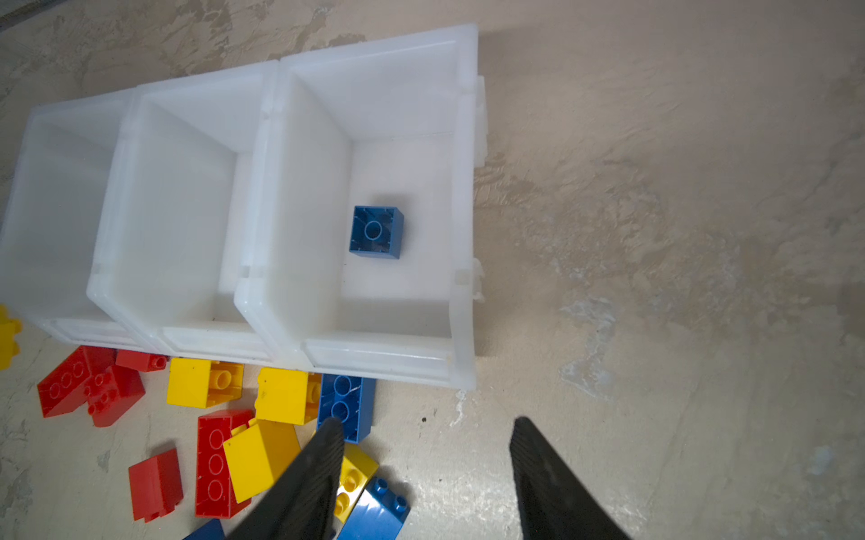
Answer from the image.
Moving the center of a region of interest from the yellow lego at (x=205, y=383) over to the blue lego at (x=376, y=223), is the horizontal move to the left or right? Right
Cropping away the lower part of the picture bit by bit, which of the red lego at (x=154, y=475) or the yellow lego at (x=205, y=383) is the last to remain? The yellow lego
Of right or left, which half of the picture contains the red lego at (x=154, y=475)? Left
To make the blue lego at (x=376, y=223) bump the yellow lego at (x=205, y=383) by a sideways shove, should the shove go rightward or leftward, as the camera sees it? Leftward
